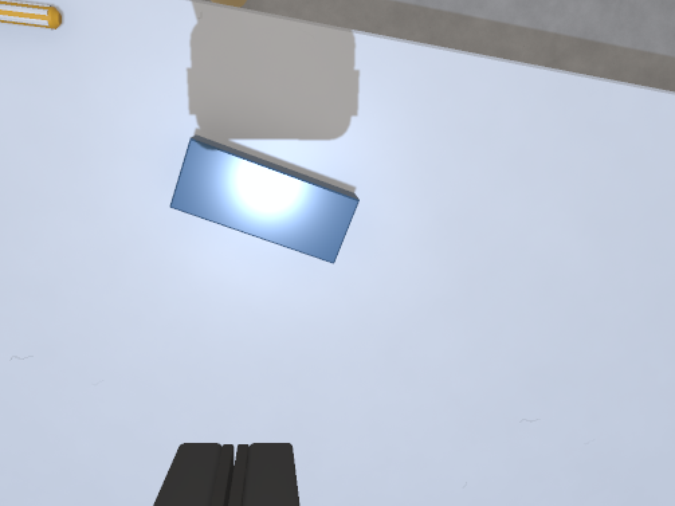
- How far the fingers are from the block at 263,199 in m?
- roughly 0.263 metres
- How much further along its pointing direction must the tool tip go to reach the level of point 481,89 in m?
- Close to 0.293 metres.
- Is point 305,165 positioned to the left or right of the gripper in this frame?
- Easy: right.
